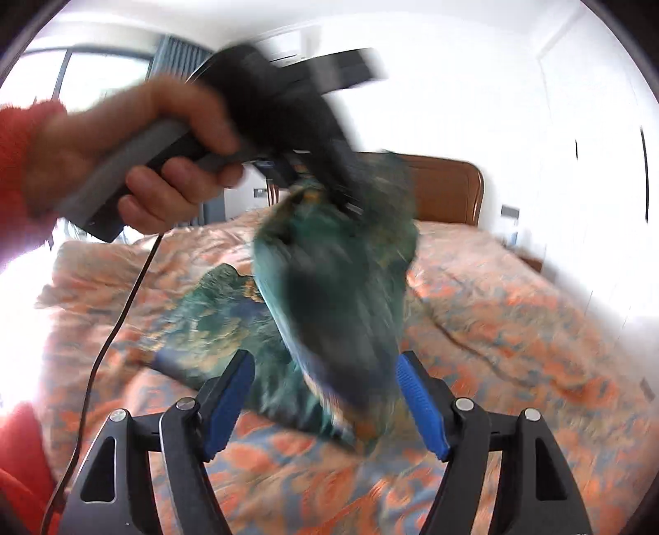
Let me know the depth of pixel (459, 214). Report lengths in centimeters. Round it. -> 168 cm
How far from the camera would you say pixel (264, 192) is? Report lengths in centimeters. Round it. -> 217 cm
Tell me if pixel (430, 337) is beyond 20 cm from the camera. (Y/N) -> Y
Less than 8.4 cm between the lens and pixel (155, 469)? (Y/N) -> N
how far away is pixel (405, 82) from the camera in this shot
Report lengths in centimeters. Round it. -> 149 cm
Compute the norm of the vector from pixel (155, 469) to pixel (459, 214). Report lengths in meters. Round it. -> 2.04 m
